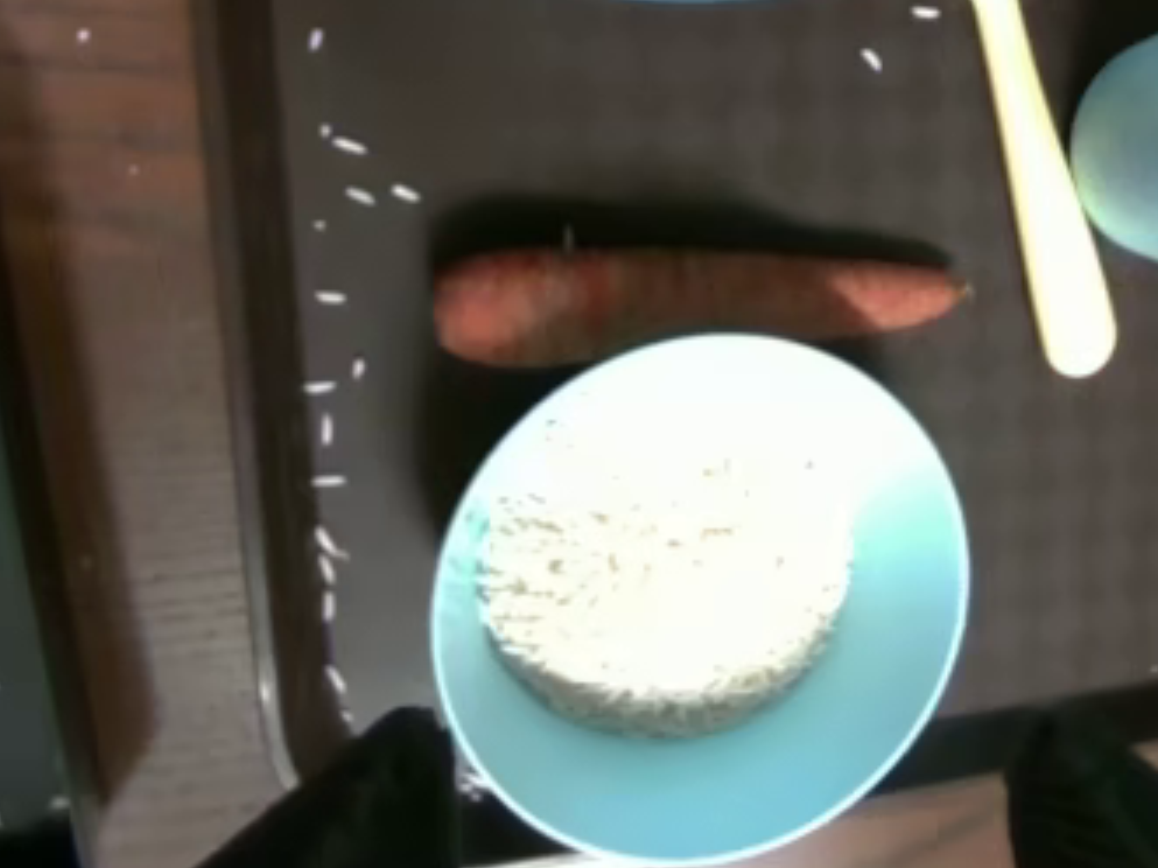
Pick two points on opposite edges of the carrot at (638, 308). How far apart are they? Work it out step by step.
Actual size ≈ 12.7 cm
Opposite edges: (435, 308), (953, 308)
Size in the image = 953 - 435 = 518 px
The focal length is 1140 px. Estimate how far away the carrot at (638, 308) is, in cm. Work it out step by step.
Distance from the camera = focal length × actual size / size in the image = 1140 × 12.7 / 518 = 27.9 cm
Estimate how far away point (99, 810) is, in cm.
26.3
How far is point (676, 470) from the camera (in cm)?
27.6
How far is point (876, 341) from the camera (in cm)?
29.6
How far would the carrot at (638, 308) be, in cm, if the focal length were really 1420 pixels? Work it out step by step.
Distance from the camera = focal length × actual size / size in the image = 1420 × 12.7 / 518 = 34.8 cm
